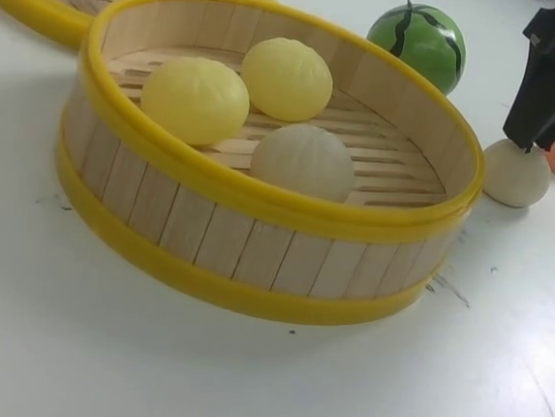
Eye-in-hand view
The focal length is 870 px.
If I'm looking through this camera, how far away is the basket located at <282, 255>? Roughly 39.4 cm.
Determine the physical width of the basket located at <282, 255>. My estimate is 19.8 cm.
